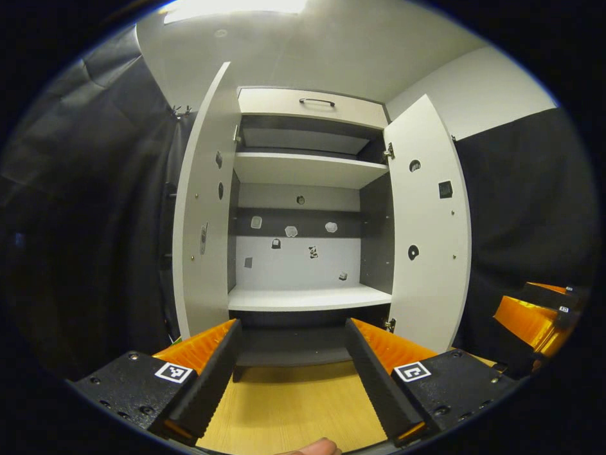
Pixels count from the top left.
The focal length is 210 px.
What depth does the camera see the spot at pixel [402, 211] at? 0.500 m
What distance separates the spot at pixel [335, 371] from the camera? 0.565 m
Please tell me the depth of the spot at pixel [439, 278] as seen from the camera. 0.351 m
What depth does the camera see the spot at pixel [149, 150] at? 0.630 m
